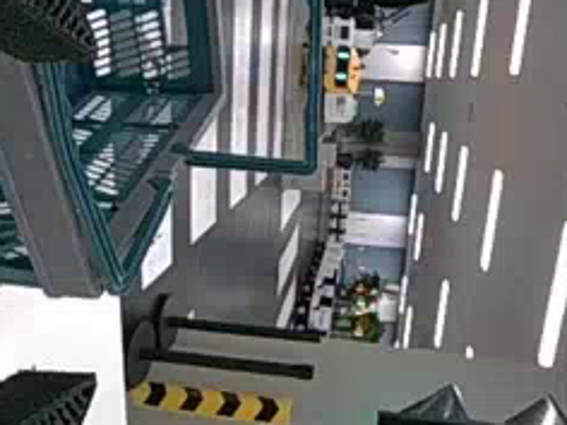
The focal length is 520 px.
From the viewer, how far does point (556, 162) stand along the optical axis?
4413mm

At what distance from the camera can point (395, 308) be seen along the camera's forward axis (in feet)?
41.43

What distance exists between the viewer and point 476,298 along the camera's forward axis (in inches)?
262.33

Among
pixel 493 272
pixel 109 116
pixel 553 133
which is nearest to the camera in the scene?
pixel 109 116

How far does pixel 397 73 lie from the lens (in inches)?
480.83

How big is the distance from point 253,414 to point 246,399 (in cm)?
7.6

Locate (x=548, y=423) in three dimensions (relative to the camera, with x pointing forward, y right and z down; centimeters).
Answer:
(178.2, 92.5, 73.9)

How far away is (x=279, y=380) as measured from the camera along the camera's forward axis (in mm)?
2717

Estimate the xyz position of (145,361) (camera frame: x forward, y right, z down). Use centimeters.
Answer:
(260.8, -69.0, 74.7)

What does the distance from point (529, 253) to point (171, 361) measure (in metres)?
3.74

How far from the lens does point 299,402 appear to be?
2.56m

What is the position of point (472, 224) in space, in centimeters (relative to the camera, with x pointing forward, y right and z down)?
(731.4, 266.7, 17.2)

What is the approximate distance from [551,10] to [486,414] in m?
4.11

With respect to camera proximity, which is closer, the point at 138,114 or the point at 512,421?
the point at 138,114

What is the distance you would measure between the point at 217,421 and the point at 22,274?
97.97 inches

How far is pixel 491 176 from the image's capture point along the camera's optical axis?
654.9 cm

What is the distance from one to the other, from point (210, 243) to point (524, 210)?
3284mm

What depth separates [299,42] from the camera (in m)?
6.96

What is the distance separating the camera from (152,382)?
2.62 meters

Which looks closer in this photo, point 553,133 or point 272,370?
point 272,370

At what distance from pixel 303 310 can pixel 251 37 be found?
20.114ft

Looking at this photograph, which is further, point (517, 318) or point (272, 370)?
point (517, 318)

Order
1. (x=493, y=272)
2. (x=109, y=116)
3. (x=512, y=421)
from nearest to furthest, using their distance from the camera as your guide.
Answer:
(x=109, y=116) → (x=512, y=421) → (x=493, y=272)
